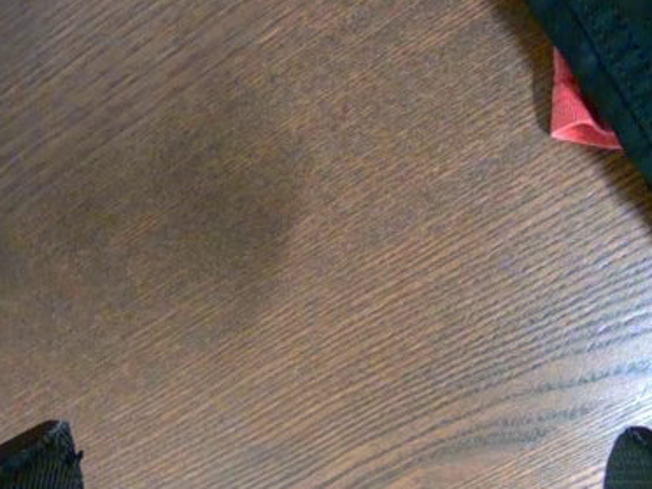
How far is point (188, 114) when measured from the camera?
210mm

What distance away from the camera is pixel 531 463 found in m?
0.195

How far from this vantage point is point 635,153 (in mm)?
172

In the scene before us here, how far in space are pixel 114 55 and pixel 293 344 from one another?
0.414 ft

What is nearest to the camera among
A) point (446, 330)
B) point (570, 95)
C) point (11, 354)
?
point (570, 95)

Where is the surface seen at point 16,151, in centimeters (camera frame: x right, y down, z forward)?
(-11.9, -3.6, 22.2)

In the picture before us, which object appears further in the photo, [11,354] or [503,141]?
[11,354]

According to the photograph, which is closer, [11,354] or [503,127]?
[503,127]

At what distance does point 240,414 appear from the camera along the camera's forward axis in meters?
0.212

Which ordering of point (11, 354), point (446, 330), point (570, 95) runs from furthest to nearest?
point (11, 354) → point (446, 330) → point (570, 95)

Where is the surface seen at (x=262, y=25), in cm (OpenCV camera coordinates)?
(-2.3, -7.8, 20.4)

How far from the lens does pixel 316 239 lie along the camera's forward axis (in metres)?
0.204

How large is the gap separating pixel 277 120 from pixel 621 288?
0.432 ft

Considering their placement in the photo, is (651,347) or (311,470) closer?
(651,347)

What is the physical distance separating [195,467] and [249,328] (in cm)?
5.8

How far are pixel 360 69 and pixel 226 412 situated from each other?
0.440 feet

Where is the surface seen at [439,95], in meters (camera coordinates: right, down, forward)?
(0.039, -0.051, 0.194)

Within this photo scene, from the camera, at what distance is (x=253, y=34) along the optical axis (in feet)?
0.670

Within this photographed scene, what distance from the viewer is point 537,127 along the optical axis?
0.622ft

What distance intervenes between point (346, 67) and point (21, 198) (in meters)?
0.135

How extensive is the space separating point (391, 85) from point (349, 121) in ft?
0.063

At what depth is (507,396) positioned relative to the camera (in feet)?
0.642

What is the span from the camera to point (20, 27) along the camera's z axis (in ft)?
0.720
